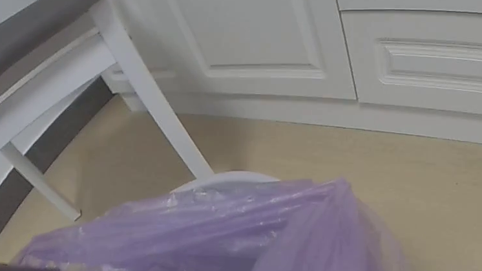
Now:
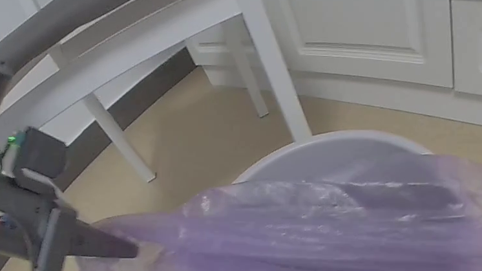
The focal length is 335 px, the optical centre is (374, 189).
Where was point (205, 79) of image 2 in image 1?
[124, 106]
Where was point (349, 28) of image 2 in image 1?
[248, 48]
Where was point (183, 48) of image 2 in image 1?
[100, 75]
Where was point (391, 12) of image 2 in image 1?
[285, 30]
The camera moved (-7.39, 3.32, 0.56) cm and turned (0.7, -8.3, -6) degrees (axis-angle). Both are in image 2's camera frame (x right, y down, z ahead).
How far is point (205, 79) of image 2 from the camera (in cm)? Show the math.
Match in image 1: (124, 106)
Lens distortion: too large to triangulate
Depth by eye ≈ 103.2 cm
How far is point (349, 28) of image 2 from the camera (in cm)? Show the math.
Match in image 1: (248, 48)
Lens distortion: too large to triangulate
Depth by eye ≈ 60.5 cm
